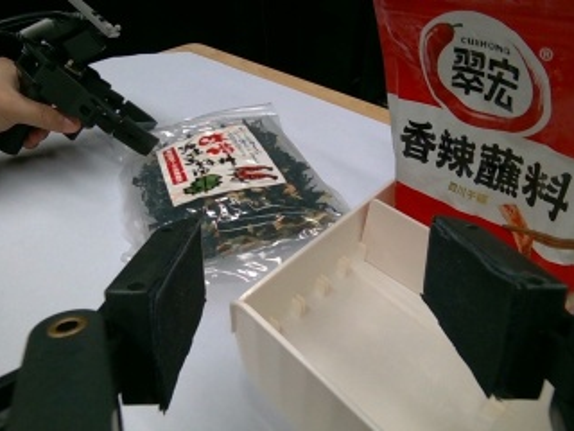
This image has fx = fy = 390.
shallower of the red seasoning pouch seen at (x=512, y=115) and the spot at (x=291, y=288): red seasoning pouch seen at (x=512, y=115)
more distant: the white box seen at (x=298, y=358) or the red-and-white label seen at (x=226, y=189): red-and-white label
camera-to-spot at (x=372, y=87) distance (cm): 181.7
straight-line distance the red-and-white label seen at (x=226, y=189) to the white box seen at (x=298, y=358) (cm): 20.3
